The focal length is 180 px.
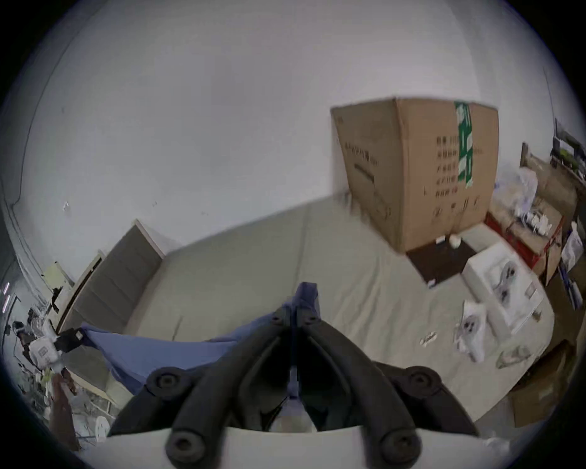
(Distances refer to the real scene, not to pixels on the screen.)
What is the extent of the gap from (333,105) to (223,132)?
24.45 inches

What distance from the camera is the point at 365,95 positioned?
74.9cm

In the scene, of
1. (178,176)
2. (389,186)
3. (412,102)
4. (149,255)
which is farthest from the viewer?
(149,255)

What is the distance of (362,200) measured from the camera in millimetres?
851

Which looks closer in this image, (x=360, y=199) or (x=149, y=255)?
(x=360, y=199)

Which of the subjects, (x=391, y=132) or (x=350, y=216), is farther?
(x=350, y=216)

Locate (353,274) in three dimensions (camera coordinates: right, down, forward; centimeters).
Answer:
(20.8, 13.8, 57.8)

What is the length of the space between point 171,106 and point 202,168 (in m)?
0.439

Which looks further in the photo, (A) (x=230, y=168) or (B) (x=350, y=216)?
(A) (x=230, y=168)

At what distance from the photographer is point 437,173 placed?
40.6 cm

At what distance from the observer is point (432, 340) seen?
313 millimetres

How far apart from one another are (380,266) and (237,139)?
929 mm

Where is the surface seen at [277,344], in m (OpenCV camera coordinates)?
(-0.007, 0.053, 0.075)

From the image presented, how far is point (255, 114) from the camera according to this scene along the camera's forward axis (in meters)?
0.793

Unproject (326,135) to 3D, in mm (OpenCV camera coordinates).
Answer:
(187, -557, 888)

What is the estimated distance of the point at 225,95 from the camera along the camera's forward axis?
2.324 feet

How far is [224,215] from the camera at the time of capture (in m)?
1.117

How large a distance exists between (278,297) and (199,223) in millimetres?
855

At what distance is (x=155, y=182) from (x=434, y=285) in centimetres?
153.5

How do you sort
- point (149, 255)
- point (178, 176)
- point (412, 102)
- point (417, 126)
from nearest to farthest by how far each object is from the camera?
point (412, 102) < point (417, 126) < point (178, 176) < point (149, 255)

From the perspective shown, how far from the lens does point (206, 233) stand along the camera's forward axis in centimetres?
118.0

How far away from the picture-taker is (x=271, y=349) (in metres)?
0.069

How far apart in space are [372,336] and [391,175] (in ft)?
1.536
